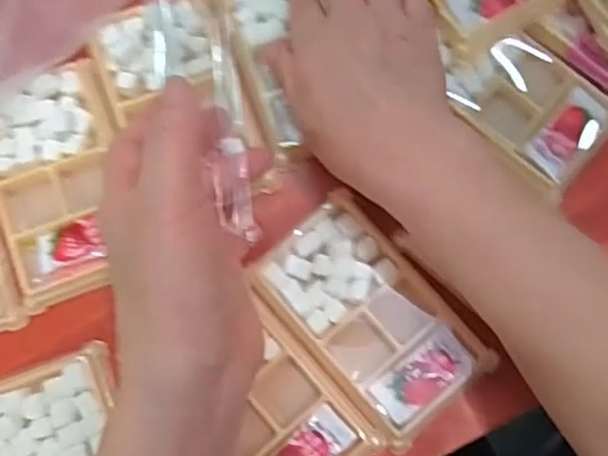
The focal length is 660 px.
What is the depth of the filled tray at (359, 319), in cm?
37.8
